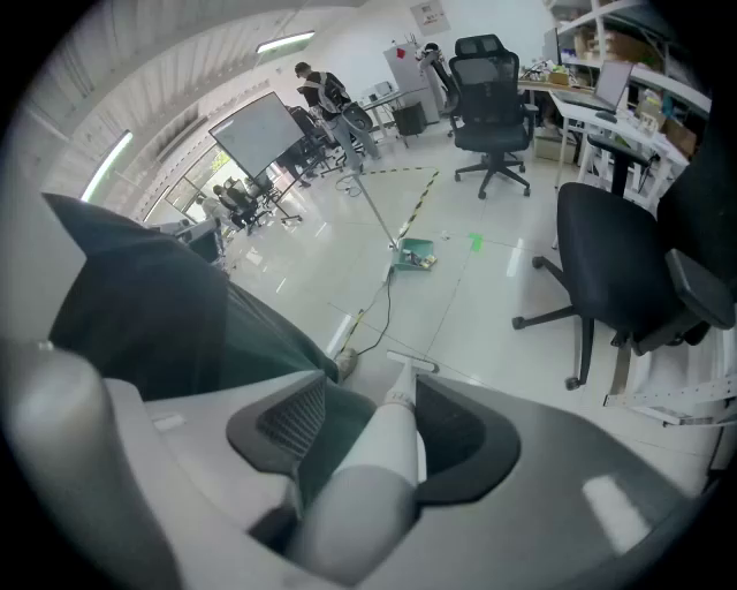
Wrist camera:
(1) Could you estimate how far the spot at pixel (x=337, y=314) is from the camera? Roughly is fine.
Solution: Approx. 4 feet.
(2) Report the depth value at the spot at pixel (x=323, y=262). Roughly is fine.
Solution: Approx. 5 feet.
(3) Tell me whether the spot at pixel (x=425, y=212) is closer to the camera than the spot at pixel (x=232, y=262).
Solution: Yes.
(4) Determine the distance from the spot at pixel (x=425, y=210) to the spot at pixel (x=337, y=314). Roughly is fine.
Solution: Approx. 4 feet.
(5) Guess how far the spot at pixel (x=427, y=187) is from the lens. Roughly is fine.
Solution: Approx. 5 feet.
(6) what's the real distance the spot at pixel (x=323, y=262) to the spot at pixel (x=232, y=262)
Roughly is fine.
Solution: Approx. 10 feet.
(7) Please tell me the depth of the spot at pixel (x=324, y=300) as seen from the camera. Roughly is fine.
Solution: Approx. 4 feet.
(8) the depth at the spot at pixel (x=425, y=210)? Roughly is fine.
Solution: Approx. 4 feet.
